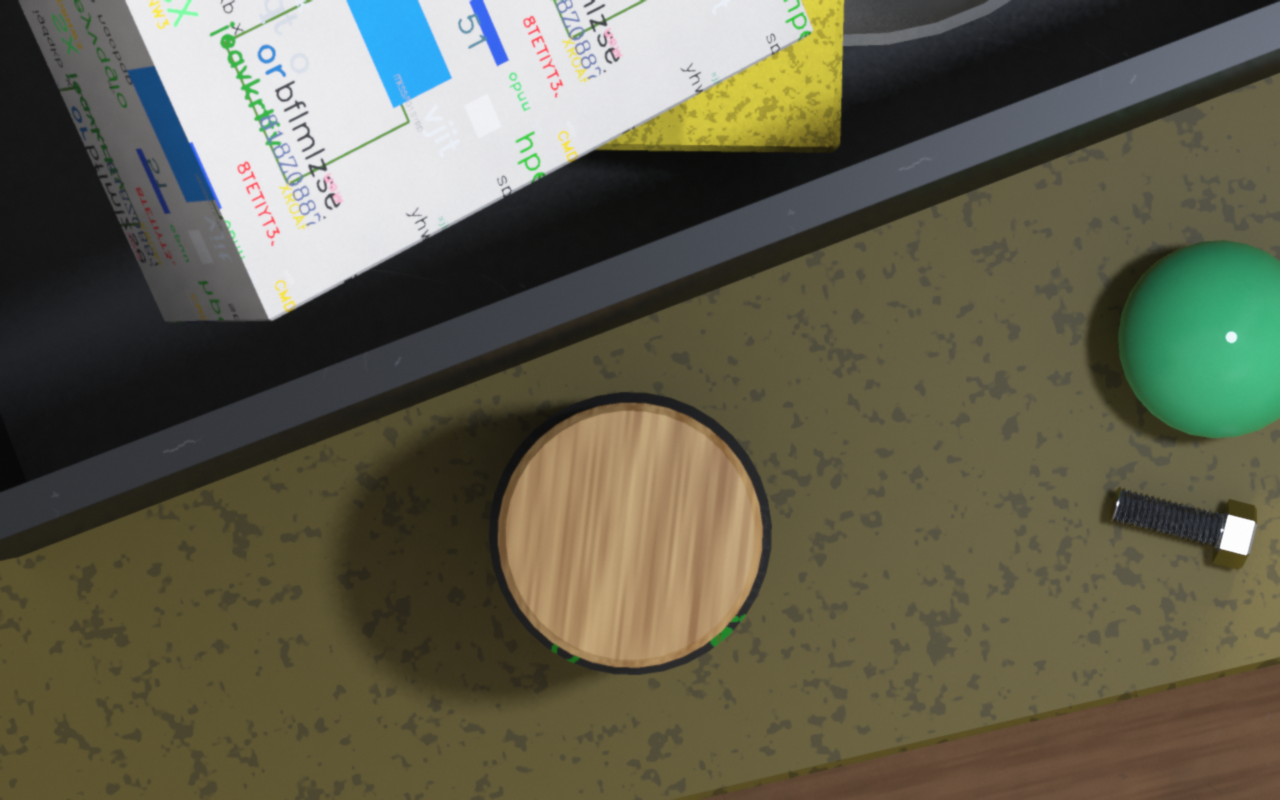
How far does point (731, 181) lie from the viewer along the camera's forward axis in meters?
1.211

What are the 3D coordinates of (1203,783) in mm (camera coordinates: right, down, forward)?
(268, 183, 2126)

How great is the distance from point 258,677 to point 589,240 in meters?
0.149

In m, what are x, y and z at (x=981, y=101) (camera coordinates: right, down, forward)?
(0.093, -0.081, 1.211)

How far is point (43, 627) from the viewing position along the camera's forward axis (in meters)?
1.213

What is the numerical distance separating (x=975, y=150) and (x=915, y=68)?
0.220 m

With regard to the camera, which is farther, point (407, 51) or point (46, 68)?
point (46, 68)

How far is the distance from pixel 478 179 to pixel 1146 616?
276 millimetres

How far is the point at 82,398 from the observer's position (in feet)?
3.972

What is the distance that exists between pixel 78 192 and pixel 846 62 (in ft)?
0.693

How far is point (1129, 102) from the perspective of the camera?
0.994 m

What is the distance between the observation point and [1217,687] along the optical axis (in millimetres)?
2127

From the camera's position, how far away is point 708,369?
3.982ft

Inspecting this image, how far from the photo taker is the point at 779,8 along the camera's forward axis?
1.068 metres

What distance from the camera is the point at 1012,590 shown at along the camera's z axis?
47.77 inches

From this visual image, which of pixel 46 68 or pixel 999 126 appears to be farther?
pixel 46 68

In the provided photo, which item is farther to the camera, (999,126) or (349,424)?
(349,424)
